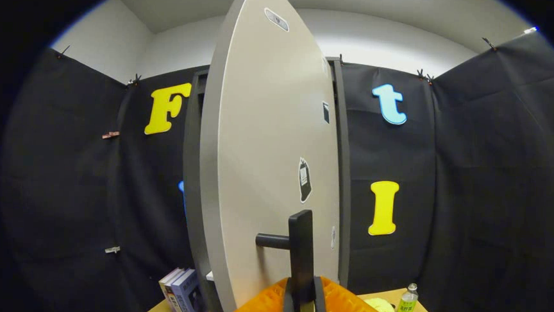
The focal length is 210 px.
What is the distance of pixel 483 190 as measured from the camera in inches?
22.73

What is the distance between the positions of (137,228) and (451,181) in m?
1.613

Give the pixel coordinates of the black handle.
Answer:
(300,259)

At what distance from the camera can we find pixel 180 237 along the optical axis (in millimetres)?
825

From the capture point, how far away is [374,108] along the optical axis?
3.231 ft

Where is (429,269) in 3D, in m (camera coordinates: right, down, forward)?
(0.853, 0.708, 0.783)

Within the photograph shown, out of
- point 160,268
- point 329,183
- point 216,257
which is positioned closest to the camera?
point 216,257

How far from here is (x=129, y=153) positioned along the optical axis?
895 millimetres

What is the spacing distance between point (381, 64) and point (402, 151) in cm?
63.6

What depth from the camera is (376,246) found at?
89.2 centimetres

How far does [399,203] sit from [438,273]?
0.543m

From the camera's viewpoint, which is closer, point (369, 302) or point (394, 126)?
point (369, 302)

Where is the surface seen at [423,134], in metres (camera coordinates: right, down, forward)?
(0.787, -0.171, 0.951)

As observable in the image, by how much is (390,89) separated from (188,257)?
1417mm

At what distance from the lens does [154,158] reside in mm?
899

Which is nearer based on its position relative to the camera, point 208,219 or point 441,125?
point 208,219

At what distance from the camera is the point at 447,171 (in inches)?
33.09

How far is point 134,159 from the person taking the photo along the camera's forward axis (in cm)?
89.5
